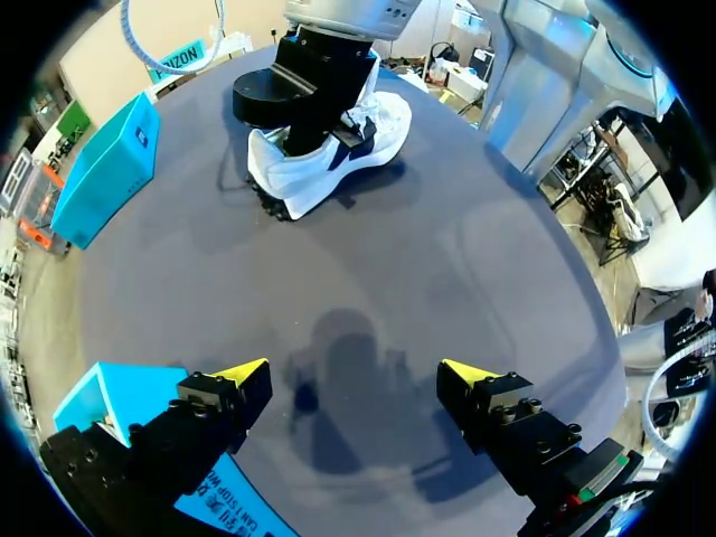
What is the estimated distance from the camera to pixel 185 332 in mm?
245

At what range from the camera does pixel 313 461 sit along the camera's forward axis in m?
0.203

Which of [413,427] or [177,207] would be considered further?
[177,207]

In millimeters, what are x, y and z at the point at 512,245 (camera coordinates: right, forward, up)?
(233, 294, 42)

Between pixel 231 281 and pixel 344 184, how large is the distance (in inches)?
7.98

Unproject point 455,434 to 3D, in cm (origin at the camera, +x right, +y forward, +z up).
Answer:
(11.8, 21.4, -19.0)

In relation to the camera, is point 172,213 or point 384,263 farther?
point 172,213

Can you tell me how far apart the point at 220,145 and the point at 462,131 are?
0.477 m

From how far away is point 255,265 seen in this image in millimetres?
277

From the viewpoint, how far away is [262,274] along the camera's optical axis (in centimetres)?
27.4

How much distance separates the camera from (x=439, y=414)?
22.3 cm

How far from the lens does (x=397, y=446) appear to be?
21.1 cm

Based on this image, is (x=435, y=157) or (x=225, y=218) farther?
(x=435, y=157)

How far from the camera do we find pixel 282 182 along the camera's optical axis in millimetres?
245

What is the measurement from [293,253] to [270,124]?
0.162 meters

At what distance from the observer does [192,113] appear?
1.361ft

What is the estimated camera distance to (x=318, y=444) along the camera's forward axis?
0.690 ft

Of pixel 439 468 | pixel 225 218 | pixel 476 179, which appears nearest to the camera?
pixel 439 468

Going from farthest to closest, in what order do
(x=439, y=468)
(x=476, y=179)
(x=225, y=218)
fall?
1. (x=476, y=179)
2. (x=225, y=218)
3. (x=439, y=468)

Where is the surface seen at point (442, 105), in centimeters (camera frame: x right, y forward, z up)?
(19.4, 40.7, 37.8)

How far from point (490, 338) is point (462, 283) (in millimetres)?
79

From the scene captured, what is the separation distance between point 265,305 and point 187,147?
42.2cm

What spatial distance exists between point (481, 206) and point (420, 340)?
223mm
